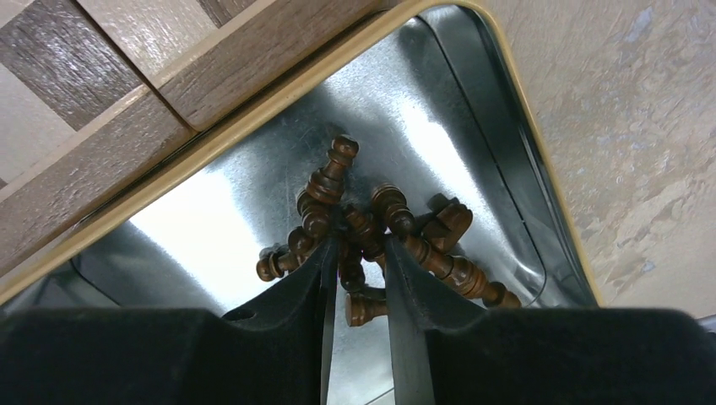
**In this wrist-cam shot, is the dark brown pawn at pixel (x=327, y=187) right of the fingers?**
no

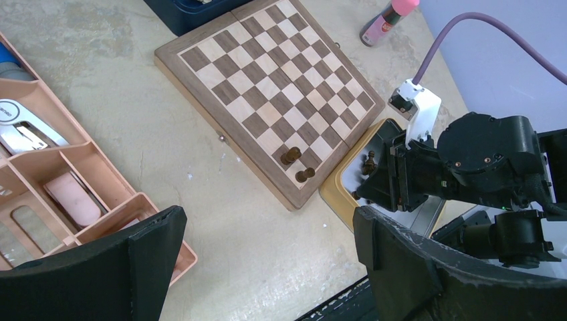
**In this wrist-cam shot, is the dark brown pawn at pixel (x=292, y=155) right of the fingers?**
yes

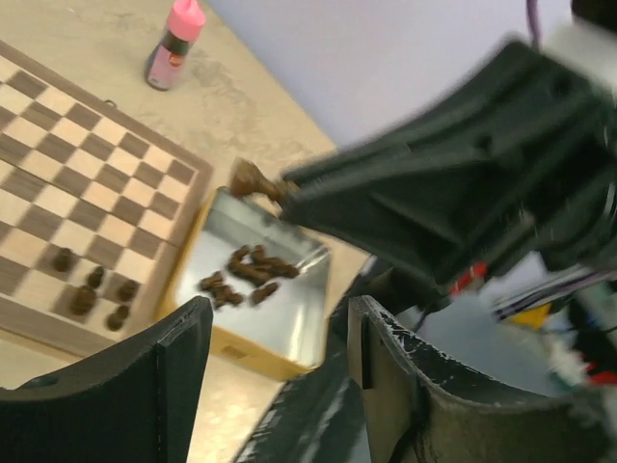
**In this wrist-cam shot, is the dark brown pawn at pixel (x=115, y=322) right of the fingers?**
no

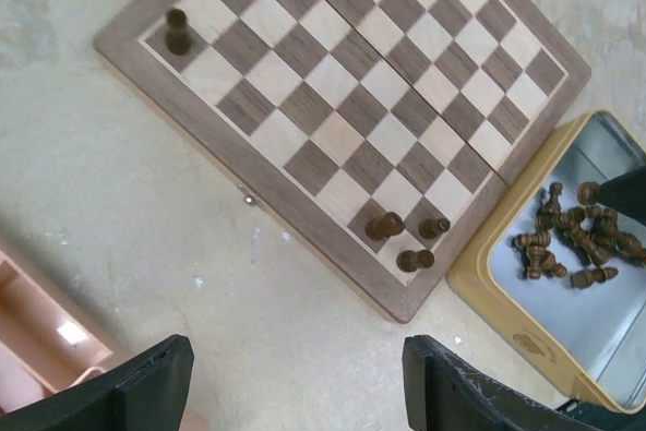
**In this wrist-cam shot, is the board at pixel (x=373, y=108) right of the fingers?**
yes

